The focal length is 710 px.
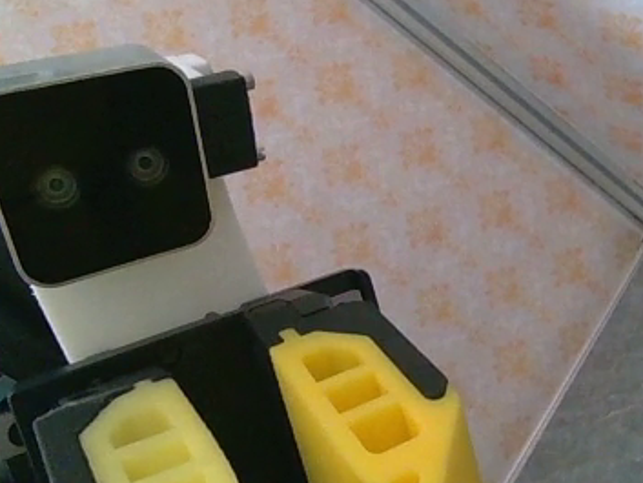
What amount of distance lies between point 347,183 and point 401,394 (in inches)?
27.91

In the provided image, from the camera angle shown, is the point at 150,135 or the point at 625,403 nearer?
the point at 150,135

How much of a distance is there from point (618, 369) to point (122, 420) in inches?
26.82

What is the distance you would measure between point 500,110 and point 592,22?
0.673 feet

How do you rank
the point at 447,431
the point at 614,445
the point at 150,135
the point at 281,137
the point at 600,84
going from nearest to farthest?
the point at 447,431, the point at 150,135, the point at 614,445, the point at 600,84, the point at 281,137

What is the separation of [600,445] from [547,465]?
7.5 centimetres

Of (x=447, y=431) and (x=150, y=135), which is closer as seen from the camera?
(x=447, y=431)

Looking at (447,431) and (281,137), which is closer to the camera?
(447,431)

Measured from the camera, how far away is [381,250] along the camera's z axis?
0.837 m

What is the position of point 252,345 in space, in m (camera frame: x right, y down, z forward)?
(-0.015, 0.024, 0.164)

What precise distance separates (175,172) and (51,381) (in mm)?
52

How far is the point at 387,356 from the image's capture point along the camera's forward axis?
14.2 centimetres

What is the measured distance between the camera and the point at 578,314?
0.882 metres

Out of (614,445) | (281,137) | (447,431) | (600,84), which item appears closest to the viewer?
(447,431)

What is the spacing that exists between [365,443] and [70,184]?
0.082 meters

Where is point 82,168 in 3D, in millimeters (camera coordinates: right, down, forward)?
(-50, -15, 154)

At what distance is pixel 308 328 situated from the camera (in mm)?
155

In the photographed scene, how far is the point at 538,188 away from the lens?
876mm

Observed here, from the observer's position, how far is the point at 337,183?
83.0cm

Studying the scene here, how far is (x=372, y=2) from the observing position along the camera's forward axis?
2.731ft

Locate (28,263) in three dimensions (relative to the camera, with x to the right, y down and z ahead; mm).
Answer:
(-62, 5, 158)

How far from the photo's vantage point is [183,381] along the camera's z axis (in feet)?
0.532

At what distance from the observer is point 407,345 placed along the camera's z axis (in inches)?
5.72
